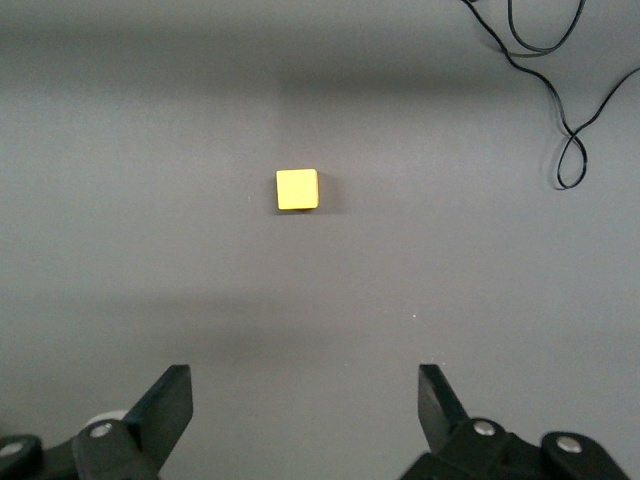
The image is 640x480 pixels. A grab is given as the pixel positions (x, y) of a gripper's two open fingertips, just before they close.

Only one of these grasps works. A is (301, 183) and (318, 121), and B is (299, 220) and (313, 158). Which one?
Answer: B

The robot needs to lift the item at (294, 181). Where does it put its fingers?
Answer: [[274, 189], [326, 189]]

